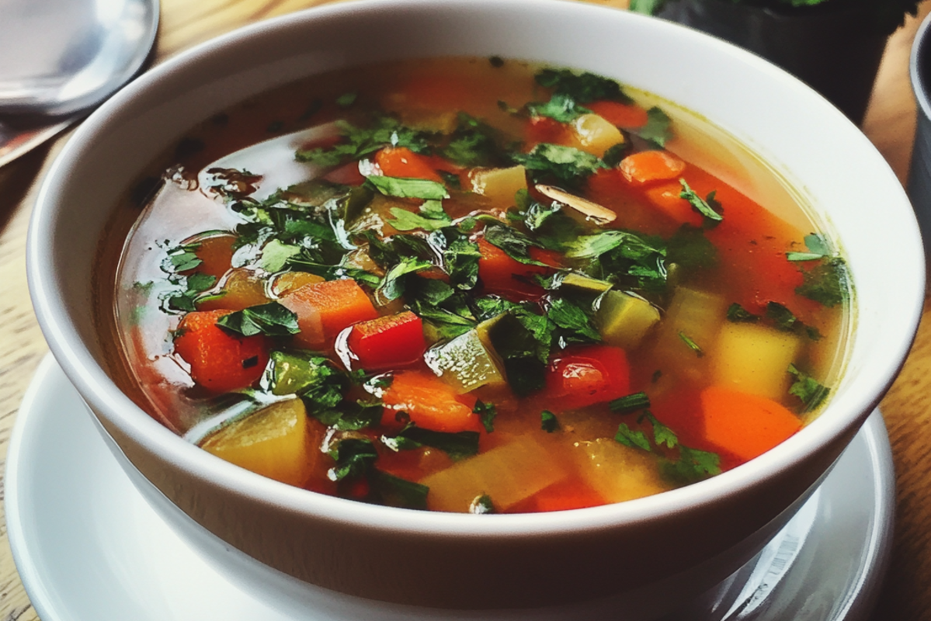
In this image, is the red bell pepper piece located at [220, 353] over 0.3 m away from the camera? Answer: no
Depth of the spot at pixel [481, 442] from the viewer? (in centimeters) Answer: roughly 21.6 cm
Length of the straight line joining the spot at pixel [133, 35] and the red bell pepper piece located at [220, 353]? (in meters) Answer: roughly 0.155 m
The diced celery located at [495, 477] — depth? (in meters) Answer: roughly 0.209 m
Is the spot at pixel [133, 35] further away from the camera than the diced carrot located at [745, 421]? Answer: yes
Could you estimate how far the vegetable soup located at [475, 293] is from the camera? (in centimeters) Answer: roughly 24.0 cm
